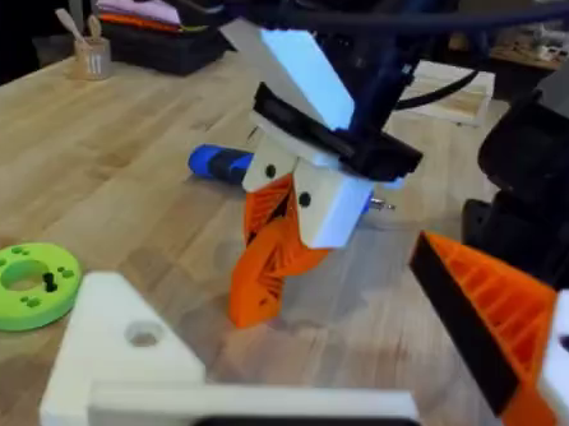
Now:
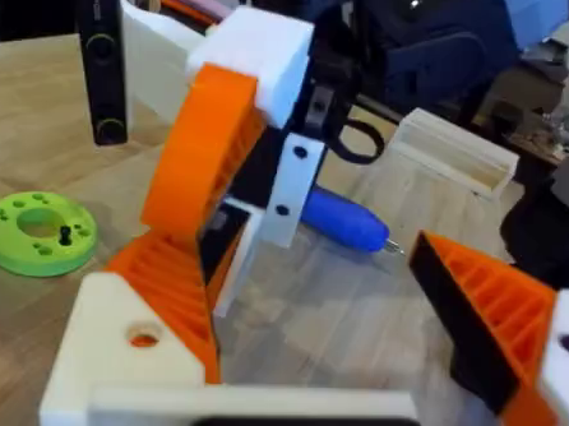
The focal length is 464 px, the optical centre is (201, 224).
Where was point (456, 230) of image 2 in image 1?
[444, 167]
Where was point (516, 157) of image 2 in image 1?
[491, 76]
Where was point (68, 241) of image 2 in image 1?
[53, 287]
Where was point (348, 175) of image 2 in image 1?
hidden
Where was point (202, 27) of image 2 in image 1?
[148, 33]
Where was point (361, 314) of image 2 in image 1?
[361, 280]
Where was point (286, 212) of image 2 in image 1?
moved
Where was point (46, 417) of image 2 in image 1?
on the gripper
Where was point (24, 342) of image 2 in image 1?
[31, 397]
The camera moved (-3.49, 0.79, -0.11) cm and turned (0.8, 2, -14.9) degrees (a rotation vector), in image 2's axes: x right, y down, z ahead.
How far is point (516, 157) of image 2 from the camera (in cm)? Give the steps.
In image 1: (491, 76)
Lens distortion: small
Without the rotation = (491, 76) rotated by (-0.8, -2, 14.9) degrees = (495, 162)
Shift in x = 495 - 516 = -21 px
Pixels from centre = 495 - 201 = 294 px
Depth = (focal length * move right - pixels from centre * move ahead) / shift = (464 * (-3.49) - 294 * (-0.11)) / (-21) = (-1619.36 - (-32.34)) / (-21) = -1587.02 / (-21) = 75.6 cm
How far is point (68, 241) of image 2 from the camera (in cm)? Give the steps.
In image 1: (53, 287)
Lens distortion: small
Without the rotation = (53, 287) rotated by (-0.8, -2, 14.9) degrees = (23, 251)
Shift in x = 23 - 68 = -45 px
Pixels from centre = 23 - 201 = -178 px
Depth = (focal length * move right - pixels from centre * move ahead) / shift = (464 * (-3.49) - (-178) * (-0.11)) / (-45) = (-1619.36 - 19.58) / (-45) = -1638.94 / (-45) = 36.4 cm
